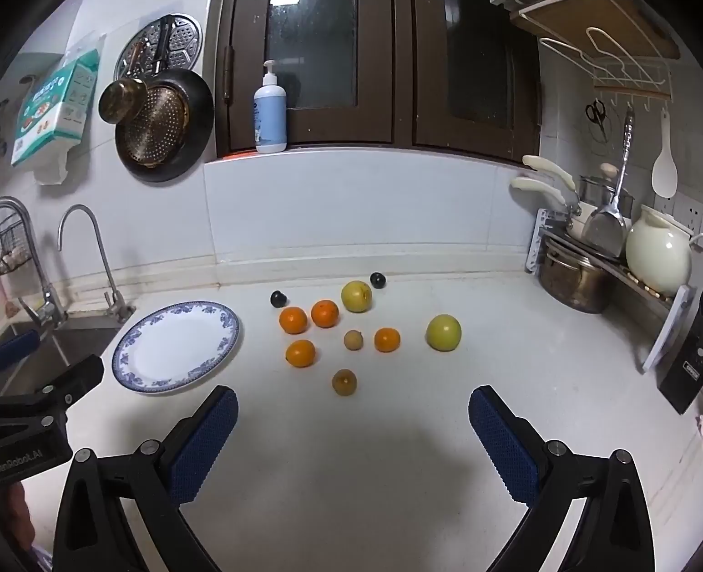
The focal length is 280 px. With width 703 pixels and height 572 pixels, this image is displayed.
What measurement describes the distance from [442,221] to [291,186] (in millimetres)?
306

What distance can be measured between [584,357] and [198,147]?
0.743 metres

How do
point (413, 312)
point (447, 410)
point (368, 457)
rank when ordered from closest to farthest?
point (368, 457), point (447, 410), point (413, 312)

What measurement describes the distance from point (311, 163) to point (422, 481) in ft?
1.623

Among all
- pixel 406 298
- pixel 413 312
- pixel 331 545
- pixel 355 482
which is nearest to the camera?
pixel 331 545

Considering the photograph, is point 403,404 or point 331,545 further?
point 403,404

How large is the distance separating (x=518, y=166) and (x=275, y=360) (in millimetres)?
685

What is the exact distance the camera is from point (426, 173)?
19.67 inches

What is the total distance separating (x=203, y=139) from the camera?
1.304ft

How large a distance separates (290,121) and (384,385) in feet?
1.653

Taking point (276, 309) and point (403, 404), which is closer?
point (403, 404)

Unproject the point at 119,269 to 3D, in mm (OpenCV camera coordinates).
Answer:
(-540, -48, 488)

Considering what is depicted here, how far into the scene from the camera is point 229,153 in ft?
1.606

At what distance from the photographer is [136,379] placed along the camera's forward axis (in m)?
0.278

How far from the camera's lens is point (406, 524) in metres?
0.161

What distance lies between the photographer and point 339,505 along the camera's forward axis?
0.590ft

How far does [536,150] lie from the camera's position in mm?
549

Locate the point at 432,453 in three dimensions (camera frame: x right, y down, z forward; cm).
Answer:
(7.7, 15.8, 22.4)

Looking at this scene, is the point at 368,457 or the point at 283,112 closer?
the point at 368,457

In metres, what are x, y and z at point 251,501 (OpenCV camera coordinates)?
(-0.087, 0.181, 0.176)

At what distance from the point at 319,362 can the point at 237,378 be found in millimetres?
106

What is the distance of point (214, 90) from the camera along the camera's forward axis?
407 mm

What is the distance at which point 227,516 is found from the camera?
15.9 cm
